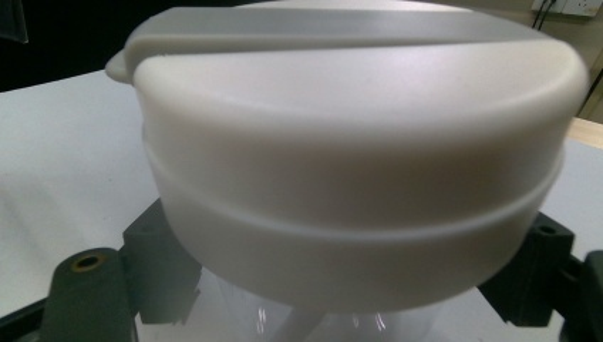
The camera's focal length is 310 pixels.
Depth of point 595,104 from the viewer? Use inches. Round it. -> Around 44 in.
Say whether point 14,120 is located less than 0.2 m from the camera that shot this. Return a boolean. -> False
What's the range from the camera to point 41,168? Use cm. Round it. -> Its depth is about 22 cm.
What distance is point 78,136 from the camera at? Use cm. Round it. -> Somewhere near 25 cm.
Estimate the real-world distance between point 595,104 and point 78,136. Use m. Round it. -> About 1.53 m apart.
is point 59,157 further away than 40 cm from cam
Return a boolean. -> False
